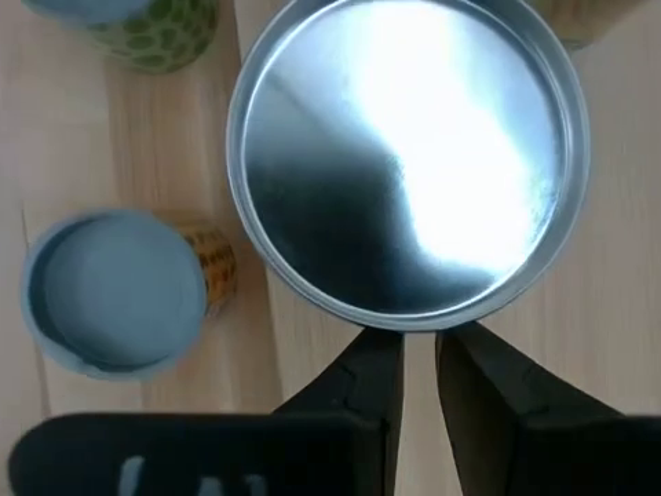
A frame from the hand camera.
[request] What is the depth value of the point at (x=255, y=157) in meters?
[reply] 0.089 m.
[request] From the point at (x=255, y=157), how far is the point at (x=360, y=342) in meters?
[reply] 0.041 m.
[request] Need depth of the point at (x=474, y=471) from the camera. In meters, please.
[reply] 0.074 m.
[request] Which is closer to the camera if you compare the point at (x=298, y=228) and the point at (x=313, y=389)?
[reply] The point at (x=313, y=389).
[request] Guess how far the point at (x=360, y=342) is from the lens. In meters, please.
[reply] 0.083 m.
